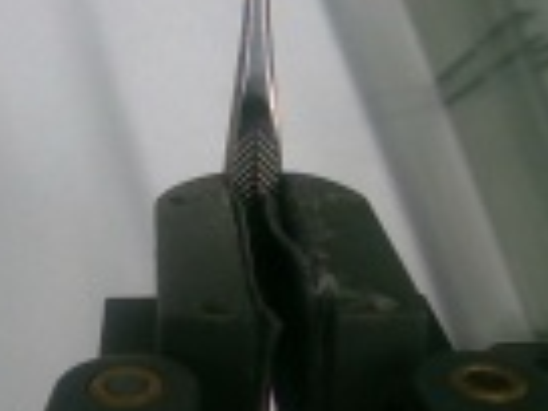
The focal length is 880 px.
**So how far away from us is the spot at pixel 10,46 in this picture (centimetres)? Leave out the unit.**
15.9

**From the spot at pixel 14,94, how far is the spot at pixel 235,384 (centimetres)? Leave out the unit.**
9.9

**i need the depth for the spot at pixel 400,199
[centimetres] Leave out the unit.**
16.4

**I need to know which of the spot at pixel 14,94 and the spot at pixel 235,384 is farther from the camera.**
spot at pixel 14,94

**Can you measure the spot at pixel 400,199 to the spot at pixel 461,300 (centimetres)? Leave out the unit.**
2.1

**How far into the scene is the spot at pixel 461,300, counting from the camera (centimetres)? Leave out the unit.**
16.3

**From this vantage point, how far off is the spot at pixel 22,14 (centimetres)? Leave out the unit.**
16.0

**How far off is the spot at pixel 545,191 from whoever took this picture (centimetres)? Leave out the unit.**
16.1

